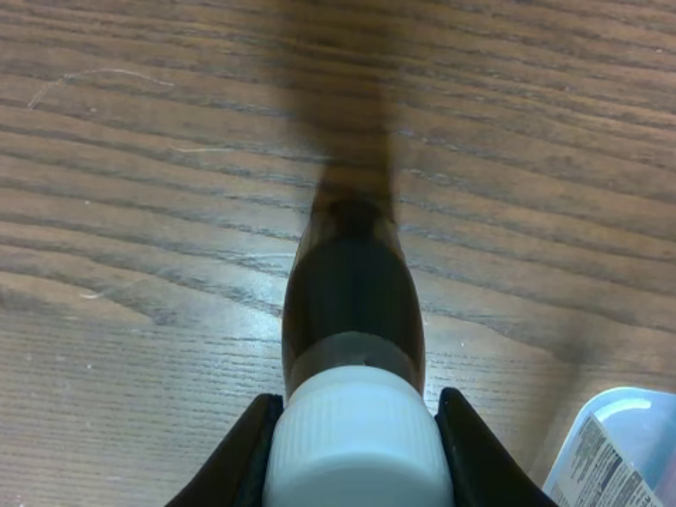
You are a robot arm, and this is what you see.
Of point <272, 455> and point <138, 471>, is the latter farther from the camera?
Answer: yes
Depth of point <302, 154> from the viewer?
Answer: 0.16m
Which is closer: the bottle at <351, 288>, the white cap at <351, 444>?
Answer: the white cap
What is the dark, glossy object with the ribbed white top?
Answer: A capped bottle.
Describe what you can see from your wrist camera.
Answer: I'm looking down at a brown wood-grain surface with some light scratches and a dark shadow on it. A dark bottle with a white cap is between my black gripper fingers. At the lower right is part of a pale blue, translucent container with a barcode label.
